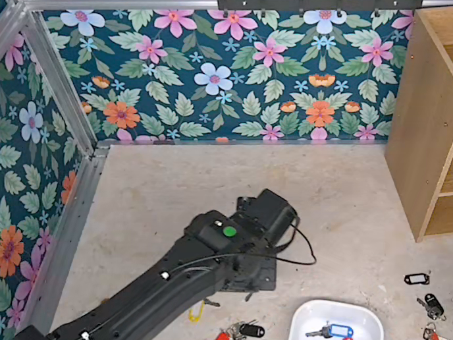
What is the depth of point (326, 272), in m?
1.01
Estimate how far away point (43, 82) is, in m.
1.07
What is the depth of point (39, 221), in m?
1.07
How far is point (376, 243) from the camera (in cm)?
104.6
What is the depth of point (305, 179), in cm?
115.9
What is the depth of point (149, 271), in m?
0.52
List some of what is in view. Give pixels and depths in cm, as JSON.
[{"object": "key with black ring tag", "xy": [434, 310], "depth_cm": 93.8}, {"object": "black tag key", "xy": [239, 332], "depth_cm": 90.9}]
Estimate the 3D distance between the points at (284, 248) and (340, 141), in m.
0.62
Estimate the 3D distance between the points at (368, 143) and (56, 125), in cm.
76.4
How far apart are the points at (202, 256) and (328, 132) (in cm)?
77.5
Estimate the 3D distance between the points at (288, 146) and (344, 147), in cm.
14.2
